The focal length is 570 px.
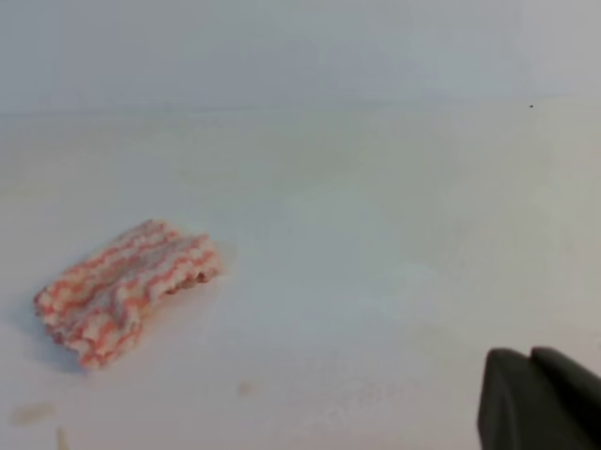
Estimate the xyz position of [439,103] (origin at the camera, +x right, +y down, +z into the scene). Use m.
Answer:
(0.140, -0.130, 0.539)

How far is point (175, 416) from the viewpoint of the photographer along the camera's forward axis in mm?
291

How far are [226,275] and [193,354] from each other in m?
0.07

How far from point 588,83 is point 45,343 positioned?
1.668 ft

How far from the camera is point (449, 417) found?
286mm

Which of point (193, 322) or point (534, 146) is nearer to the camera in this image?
point (193, 322)

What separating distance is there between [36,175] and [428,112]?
13.61 inches

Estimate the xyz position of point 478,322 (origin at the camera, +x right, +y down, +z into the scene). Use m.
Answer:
(0.109, 0.047, 0.331)

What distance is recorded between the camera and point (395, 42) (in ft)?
1.73

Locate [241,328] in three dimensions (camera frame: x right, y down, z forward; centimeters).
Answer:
(-2.8, 5.1, 33.3)

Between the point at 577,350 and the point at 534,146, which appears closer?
the point at 577,350

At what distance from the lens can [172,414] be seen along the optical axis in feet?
0.96

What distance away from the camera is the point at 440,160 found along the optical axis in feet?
1.51

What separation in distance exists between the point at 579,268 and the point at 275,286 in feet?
0.63

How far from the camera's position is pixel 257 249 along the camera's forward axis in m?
0.39

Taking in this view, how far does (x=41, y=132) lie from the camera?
534mm

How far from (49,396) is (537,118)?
1.452 ft

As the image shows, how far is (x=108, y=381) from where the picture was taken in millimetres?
310

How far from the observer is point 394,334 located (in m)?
0.33

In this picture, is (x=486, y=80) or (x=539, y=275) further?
(x=486, y=80)

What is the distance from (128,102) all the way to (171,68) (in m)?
0.06
